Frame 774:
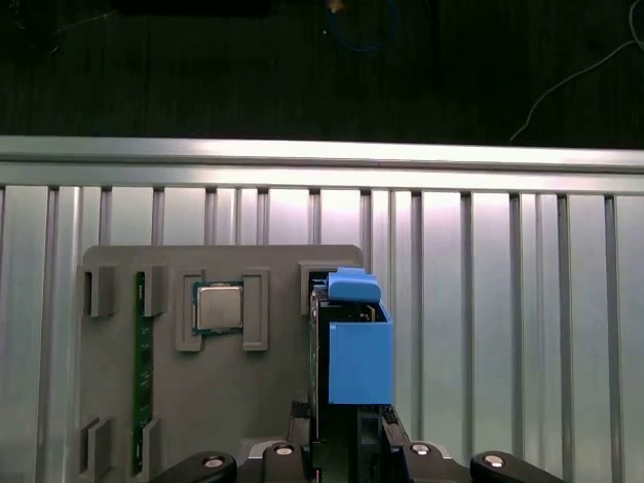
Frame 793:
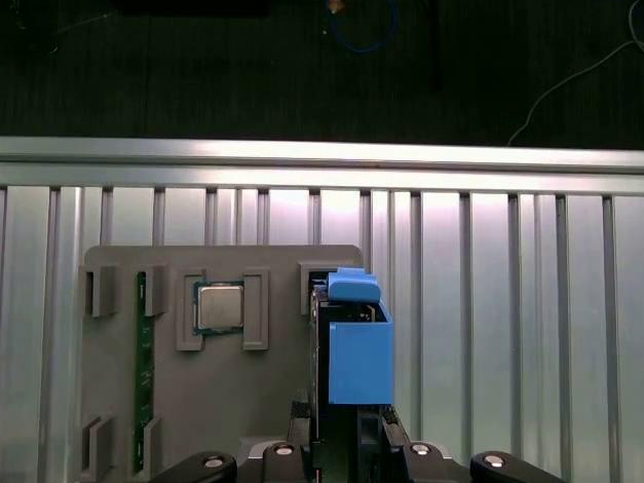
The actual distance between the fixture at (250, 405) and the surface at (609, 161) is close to 342 mm.
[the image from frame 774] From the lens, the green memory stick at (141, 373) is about 274 mm away.
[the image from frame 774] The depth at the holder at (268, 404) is 295 mm.
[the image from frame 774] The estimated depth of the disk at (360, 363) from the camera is 129 mm.
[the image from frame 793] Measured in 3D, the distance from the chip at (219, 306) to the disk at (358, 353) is 184 mm.
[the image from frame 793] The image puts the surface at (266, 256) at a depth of 302 mm.
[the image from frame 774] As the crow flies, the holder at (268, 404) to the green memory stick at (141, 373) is 91 mm.
